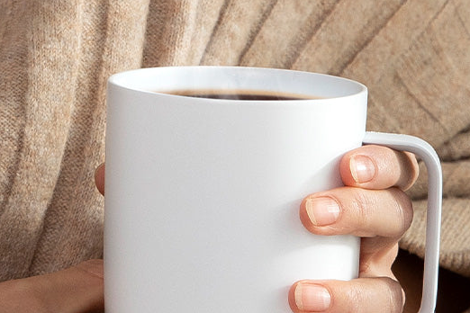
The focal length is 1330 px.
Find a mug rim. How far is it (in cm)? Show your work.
Position in the image: (236, 83)
Endpoints: (110, 77), (366, 88)
Apparent size = sqrt((366 - 110)^2 + (88 - 77)^2) = 256 px
True size ≈ 9.0 cm
Distance from the camera = focal length * true size / apparent size = 1330 * 9.0 / 256 = 46.8 cm
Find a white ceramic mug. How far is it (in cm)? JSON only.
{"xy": [234, 242], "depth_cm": 41.6}
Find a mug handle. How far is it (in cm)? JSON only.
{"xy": [429, 240], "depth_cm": 45.8}
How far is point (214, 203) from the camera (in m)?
0.41
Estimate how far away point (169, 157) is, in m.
0.41
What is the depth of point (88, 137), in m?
0.57
